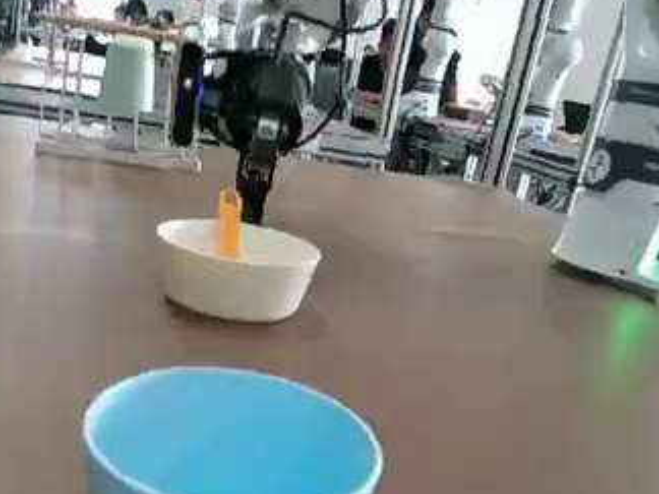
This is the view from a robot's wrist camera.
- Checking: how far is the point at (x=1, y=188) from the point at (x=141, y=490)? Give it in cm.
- 72.8cm
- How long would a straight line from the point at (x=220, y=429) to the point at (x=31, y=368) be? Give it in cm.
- 21.6cm
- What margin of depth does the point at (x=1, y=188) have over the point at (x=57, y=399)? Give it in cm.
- 43.9cm
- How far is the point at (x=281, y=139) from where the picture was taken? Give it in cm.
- 69.5cm
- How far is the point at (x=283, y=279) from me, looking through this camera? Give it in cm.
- 54.1cm
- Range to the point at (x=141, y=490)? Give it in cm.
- 16.6cm
